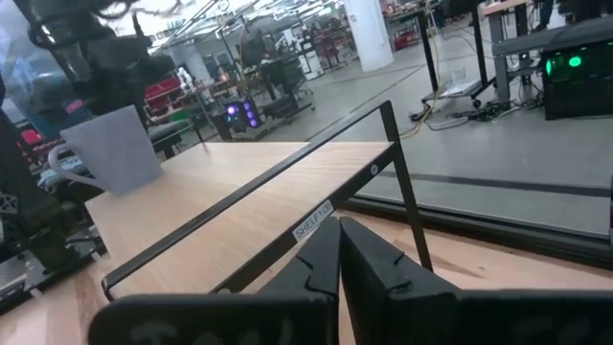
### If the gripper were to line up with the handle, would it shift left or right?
Left

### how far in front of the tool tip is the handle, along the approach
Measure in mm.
244 mm

